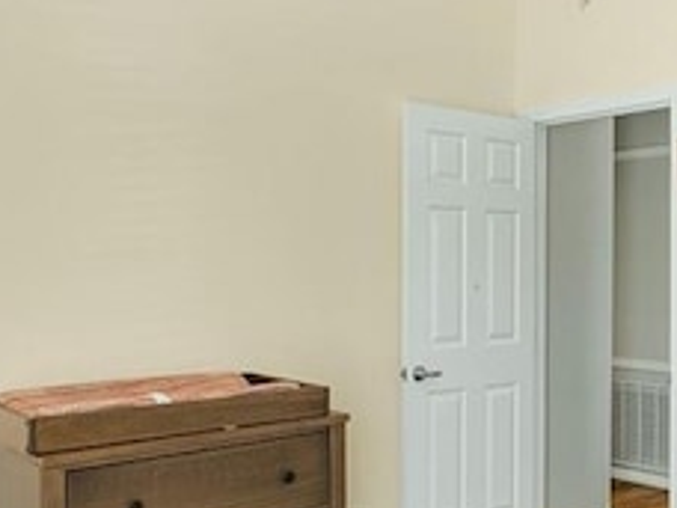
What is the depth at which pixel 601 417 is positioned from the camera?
16.1ft

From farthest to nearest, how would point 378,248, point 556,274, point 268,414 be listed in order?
1. point 556,274
2. point 378,248
3. point 268,414

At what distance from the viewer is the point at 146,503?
270 centimetres

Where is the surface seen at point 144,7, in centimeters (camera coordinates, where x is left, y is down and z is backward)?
(67, -87, -330)

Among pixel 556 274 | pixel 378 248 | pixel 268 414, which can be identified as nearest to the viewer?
pixel 268 414

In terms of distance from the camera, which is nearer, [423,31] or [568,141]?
[423,31]

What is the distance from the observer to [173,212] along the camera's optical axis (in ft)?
11.0

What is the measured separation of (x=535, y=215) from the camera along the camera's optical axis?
4.35m

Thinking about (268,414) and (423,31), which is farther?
(423,31)

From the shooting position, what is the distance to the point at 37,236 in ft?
10.1

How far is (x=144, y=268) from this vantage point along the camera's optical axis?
3280 mm

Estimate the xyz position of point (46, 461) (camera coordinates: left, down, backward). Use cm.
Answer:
(78, 56, -253)

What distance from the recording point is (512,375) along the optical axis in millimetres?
4240

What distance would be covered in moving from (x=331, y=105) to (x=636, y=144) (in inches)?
116

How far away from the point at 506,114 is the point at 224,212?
1.62m

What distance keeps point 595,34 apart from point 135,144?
6.98ft

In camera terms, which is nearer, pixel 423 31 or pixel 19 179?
pixel 19 179

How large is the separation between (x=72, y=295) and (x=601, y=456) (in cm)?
312

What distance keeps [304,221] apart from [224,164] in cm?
42

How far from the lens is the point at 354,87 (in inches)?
152

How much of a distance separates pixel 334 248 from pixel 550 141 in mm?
1612

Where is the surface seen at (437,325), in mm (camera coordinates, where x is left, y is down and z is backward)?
(-460, 322, -4010)

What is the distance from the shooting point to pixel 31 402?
111 inches
